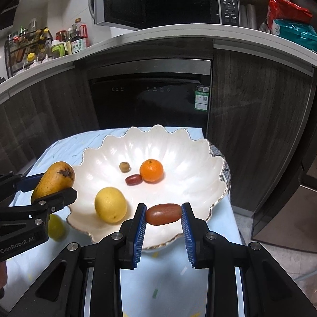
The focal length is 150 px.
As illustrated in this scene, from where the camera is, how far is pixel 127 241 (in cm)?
7.1

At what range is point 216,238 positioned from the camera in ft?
0.228

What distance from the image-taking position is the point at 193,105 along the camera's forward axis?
0.480 metres

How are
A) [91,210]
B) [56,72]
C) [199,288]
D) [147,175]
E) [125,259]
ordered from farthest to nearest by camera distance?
[56,72], [147,175], [91,210], [199,288], [125,259]

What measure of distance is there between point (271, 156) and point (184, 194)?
0.391 metres

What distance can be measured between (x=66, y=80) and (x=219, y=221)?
812 millimetres

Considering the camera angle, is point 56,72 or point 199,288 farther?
point 56,72

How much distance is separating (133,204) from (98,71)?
622 mm

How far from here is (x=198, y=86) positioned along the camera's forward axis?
427 mm

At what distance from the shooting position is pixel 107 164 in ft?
1.072

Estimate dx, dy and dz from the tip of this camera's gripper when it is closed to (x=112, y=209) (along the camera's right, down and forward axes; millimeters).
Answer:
(-74, 30, 78)

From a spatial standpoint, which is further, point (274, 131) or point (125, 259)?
point (274, 131)

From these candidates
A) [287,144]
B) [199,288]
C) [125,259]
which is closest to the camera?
[125,259]

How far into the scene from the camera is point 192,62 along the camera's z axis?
0.384 m

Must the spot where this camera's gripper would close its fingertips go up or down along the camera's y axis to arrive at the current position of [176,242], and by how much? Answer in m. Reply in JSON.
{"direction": "down", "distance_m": 0.082}

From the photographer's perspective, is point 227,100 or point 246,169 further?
point 246,169

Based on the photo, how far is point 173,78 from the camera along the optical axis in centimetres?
45.4

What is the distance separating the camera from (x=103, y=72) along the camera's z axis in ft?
1.833

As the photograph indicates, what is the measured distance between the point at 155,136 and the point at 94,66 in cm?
52.1

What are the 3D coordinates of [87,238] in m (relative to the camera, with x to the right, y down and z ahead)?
(-0.126, 0.136, 0.214)

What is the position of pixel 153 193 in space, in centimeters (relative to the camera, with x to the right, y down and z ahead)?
(-0.9, 6.6, 27.7)

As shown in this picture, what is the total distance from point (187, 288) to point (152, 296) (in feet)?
0.158

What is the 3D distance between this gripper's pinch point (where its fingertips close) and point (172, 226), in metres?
0.101

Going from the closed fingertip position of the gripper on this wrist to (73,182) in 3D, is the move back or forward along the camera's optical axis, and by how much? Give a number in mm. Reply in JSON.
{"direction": "forward", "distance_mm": 26}

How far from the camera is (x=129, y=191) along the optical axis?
28.6cm

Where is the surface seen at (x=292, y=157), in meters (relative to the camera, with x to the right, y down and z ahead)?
(0.473, -0.014, 0.374)

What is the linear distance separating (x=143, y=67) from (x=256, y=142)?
1.546 feet
